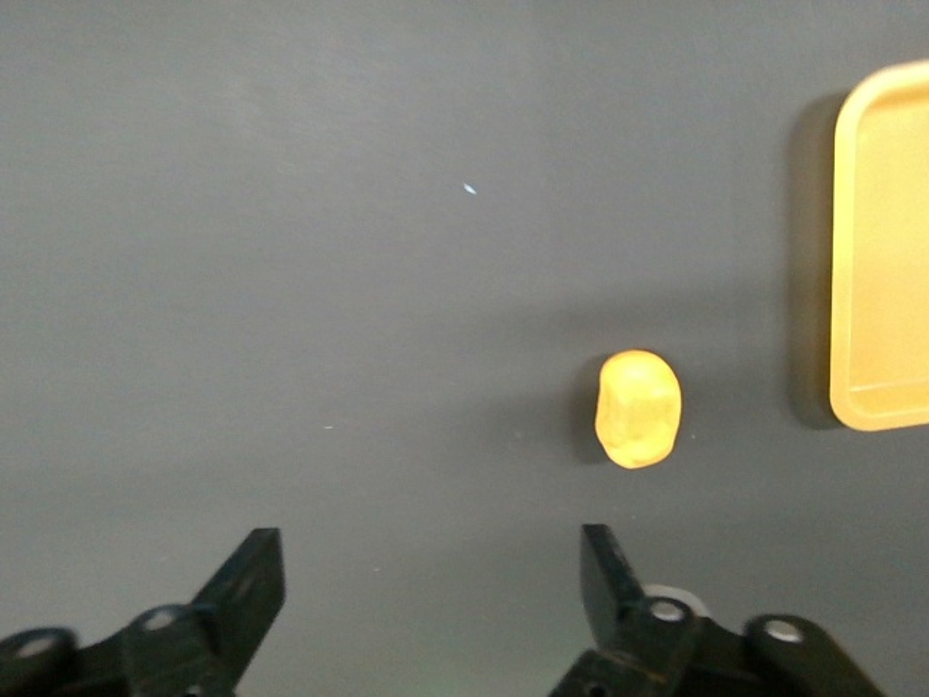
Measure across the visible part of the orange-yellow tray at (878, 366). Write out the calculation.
Physical span ≈ 25.5 cm
Edge pixels: (879, 71), (879, 429)
Span in the image = 429 - 71 = 358 px
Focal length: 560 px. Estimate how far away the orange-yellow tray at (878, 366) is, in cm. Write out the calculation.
Depth = focal length * physical span / span in the image = 560 * 25.5 / 358 = 39.9 cm
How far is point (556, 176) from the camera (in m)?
0.411
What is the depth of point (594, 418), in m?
0.464
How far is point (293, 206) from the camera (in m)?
0.418
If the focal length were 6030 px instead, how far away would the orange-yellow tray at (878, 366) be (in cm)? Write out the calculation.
Depth = focal length * physical span / span in the image = 6030 * 25.5 / 358 = 429.5 cm
